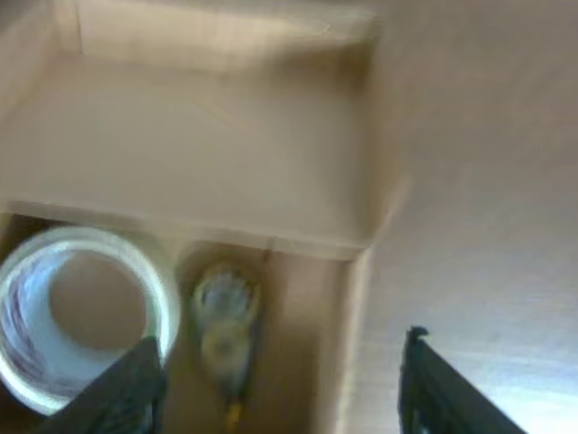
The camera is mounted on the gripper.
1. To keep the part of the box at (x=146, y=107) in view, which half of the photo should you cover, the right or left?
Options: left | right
right
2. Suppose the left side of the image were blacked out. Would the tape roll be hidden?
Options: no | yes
yes
